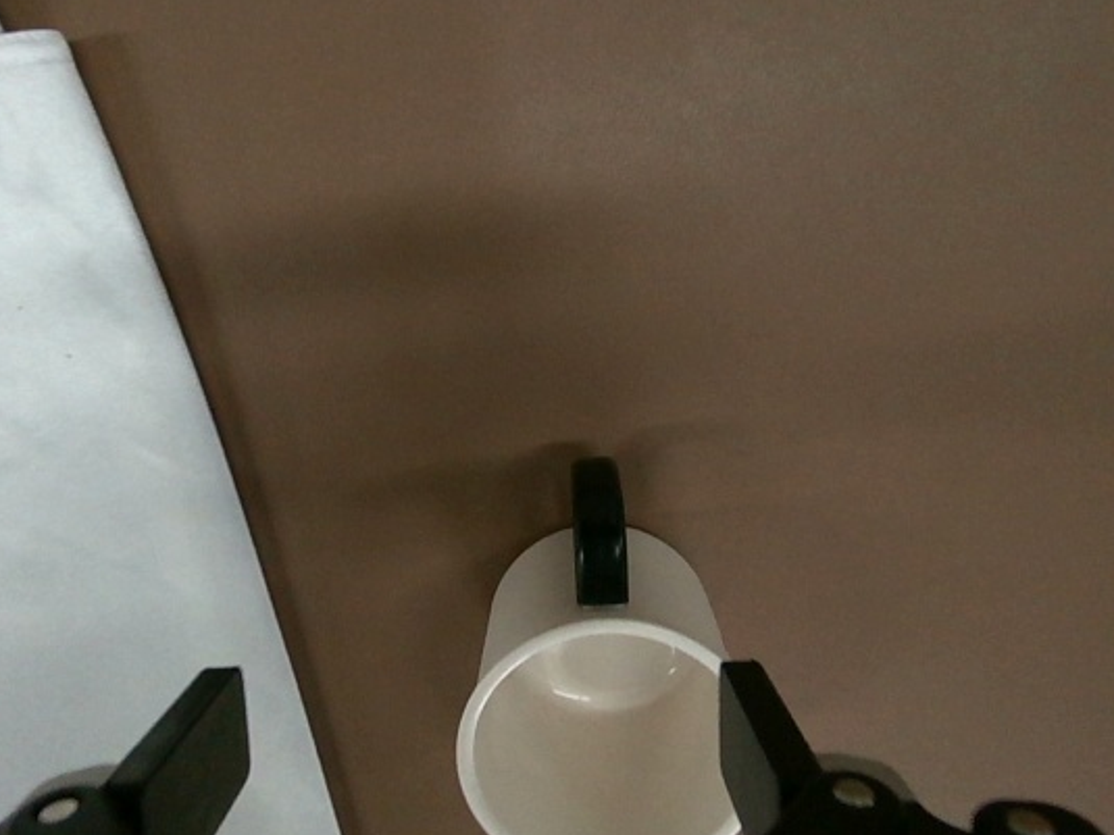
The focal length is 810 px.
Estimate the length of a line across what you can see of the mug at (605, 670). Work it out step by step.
Actual size ≈ 7.4 cm
Endpoints: (479, 681), (722, 660)
Size in the image = sqrt((722 - 479)^2 + (681 - 660)^2) = 244 px
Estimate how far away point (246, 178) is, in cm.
29.1
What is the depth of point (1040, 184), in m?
0.281
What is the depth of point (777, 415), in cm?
30.4
